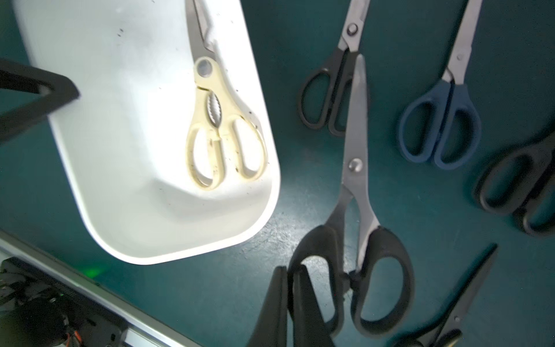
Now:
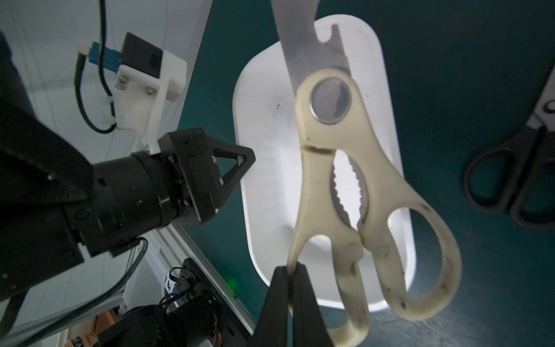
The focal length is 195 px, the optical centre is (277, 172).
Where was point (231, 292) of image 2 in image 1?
[89, 280]
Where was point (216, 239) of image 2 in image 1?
[54, 222]
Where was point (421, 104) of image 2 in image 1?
[262, 29]
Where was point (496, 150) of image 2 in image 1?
[318, 72]
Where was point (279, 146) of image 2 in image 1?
[114, 82]
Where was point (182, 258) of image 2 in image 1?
[4, 263]
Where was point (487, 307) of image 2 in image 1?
[319, 209]
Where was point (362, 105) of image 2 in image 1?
moved
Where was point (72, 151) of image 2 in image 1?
moved
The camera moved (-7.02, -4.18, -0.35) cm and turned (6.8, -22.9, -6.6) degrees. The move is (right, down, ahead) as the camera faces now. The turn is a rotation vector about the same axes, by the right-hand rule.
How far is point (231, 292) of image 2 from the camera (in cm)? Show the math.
Same point in image 1: (89, 280)
Lens distortion: small, but non-square pixels can throw off triangulation
Depth ≈ 32.7 cm
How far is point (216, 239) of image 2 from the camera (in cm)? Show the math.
Same point in image 1: (54, 222)
Lens distortion: small
Corrected for the turn = (54, 222) rotated by (-6.8, 22.9, 6.6) degrees = (175, 214)
Disparity in x = 175 - 216 = -41 px
Pixels from centre = 175 - 277 = -102 px
Depth = (focal length × move right - pixels from centre × move ahead) / disparity = (195 × (-7.02) - (-102) × (-0.35)) / (-41) = (-1368.9 - 35.7) / (-41) = -1404.6 / (-41) = 34.3 cm
